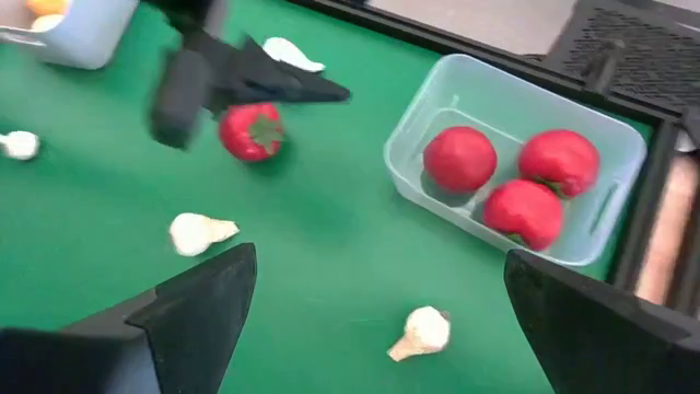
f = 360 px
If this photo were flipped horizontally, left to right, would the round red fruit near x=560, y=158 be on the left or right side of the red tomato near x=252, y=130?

Left.

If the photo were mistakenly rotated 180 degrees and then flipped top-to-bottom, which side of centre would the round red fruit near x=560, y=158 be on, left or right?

Left.

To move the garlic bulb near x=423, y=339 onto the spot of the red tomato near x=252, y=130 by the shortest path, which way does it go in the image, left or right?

Left.

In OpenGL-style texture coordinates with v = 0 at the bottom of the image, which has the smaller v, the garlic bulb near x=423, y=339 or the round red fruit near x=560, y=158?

The garlic bulb.

